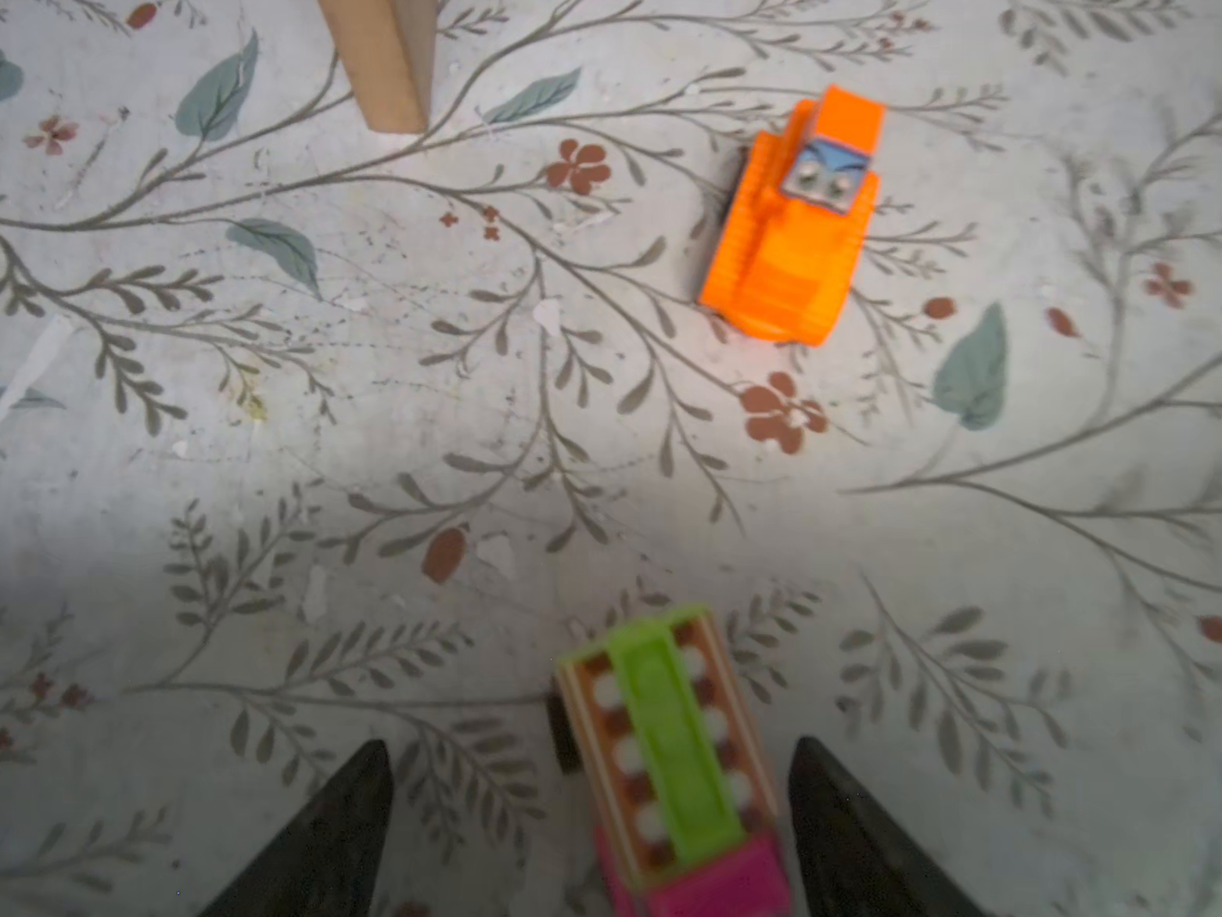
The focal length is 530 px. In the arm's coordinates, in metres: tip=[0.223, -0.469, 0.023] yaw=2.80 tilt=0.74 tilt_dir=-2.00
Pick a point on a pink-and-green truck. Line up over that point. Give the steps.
Pink-and-green truck: pixel (668, 764)
Where the gripper would land: (584, 774)
Offset right in the image: about 0.010 m
Offset up in the image: about 0.007 m
Image right, in the arm's axes = (cos(yaw), sin(yaw)) = (cos(2.80), sin(2.80)) = (-0.942, 0.335)
Image up, in the arm's axes = (-sin(yaw), cos(yaw)) = (-0.335, -0.942)
Move = offset right * image right + offset up * image up = 0.010 * (-0.942, 0.335) + 0.007 * (-0.335, -0.942) = (-0.012, -0.003) m
New position = tip + move = (0.223, -0.469) + (-0.012, -0.003) = (0.211, -0.472) m
Distance to move = sqrt((-0.012)^2 + (-0.003)^2) = 0.012 m
Lined up to begin with (within 0.02 m)? 0.012 < 0.02, so yes
